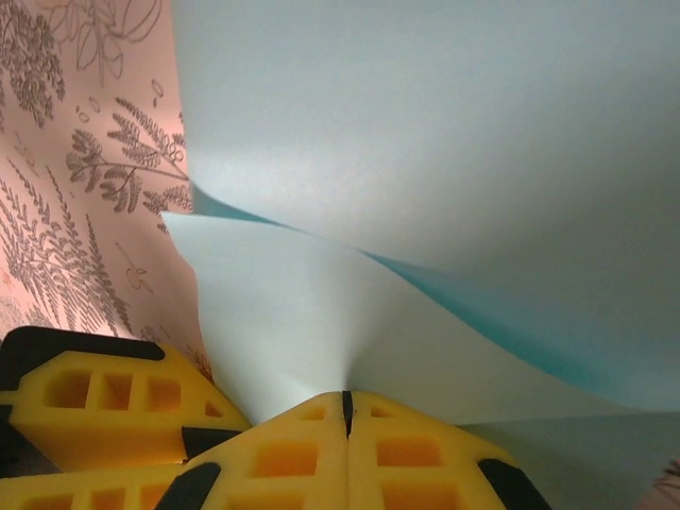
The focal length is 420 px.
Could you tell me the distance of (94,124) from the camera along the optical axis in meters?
0.12

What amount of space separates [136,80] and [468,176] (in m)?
0.09

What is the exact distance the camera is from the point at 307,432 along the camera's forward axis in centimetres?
7.1

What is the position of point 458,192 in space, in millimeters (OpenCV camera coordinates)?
(17, -9, 62)

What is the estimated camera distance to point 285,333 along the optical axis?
0.326ft

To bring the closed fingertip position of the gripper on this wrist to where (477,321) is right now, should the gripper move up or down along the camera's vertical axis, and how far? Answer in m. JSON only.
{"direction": "up", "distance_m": 0.025}

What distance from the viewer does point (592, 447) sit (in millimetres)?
64

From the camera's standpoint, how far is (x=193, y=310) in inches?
4.95

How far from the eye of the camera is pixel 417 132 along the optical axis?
0.205 feet

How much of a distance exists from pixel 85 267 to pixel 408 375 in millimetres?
151

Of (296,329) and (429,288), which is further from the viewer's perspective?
(296,329)

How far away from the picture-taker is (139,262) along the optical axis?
0.451 feet

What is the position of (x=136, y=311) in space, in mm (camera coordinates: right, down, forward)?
(-77, 21, 154)

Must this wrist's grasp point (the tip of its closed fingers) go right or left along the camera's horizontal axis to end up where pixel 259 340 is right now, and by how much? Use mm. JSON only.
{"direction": "left", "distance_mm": 23}

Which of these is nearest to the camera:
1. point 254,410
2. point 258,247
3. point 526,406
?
point 526,406

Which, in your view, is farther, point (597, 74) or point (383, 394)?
point (383, 394)

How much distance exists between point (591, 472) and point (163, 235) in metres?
0.12

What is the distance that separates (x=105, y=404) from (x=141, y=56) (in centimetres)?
9.0

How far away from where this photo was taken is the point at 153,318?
0.15 metres

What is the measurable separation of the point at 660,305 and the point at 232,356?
10.1cm

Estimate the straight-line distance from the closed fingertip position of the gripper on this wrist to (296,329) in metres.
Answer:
0.02

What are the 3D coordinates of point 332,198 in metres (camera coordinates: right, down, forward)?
(-0.002, -0.010, 0.077)

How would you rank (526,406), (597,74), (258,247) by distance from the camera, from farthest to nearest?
(258,247)
(526,406)
(597,74)

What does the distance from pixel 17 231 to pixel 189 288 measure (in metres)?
0.16

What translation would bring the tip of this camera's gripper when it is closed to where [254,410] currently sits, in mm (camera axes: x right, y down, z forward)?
(-27, 10, 29)

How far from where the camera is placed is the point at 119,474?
0.328ft
